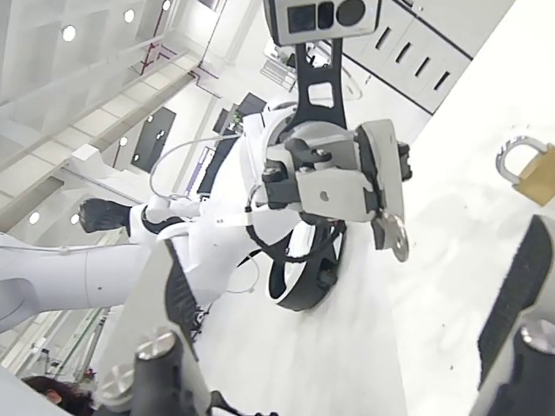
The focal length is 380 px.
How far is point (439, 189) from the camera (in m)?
0.474
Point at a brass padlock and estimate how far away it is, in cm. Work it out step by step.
Pixel: (543, 171)
Endpoints: (517, 192), (550, 144)
Size in pixels = √((550 - 517)² + (192 - 144)²) = 58 px
Actual size ≈ 4.3 cm
Distance from the camera = focal length · actual size / size in pixels = 380 · 4.3 / 58 = 28.2 cm
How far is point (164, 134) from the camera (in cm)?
578.7
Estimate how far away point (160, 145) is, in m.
5.784
